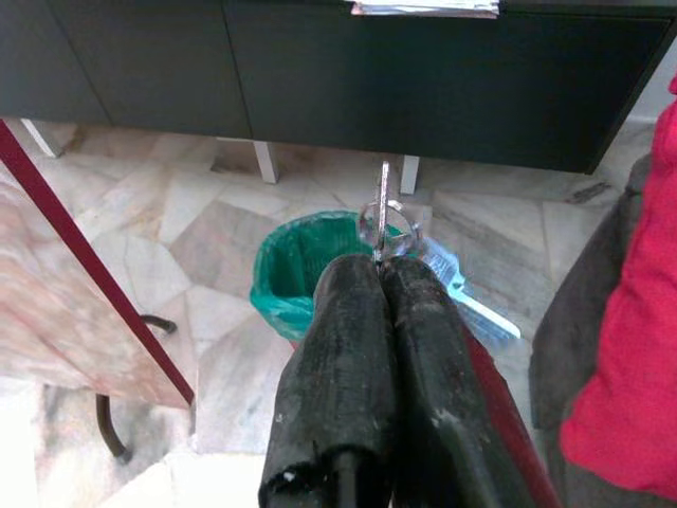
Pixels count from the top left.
Which has the lower depth value, the point at column 221, row 330 or the point at column 671, row 197? Reply in plain English. -> From the camera's viewpoint, the closer of the point at column 221, row 330 and the point at column 671, row 197 is the point at column 671, row 197.
What distance separates the point at column 91, row 37 from the camera? Reply in plain English. -> The range from the camera to the point at column 91, row 37 is 874 mm.
Tell me how far into the scene the point at column 83, row 26 sits, measured from the camera. Reply in plain English. -> From the viewpoint of this photo, the point at column 83, row 26 is 859 mm away.
Could you check if the point at column 557, row 243 is closer to the camera than 3000 mm? -> Yes.
How much distance separates the camera from the point at column 669, row 416? Reply in plain English. -> By my estimate, the point at column 669, row 416 is 336 mm from the camera.
what depth is the point at column 543, row 216 at
Reply in plain English. -> The estimated depth of the point at column 543, row 216 from the camera is 1134 mm.
Give me the direct distance from the point at column 669, row 416 to the point at column 83, row 26. Reply in plain English. -> The distance of the point at column 669, row 416 from the point at column 83, row 26 is about 1104 mm.
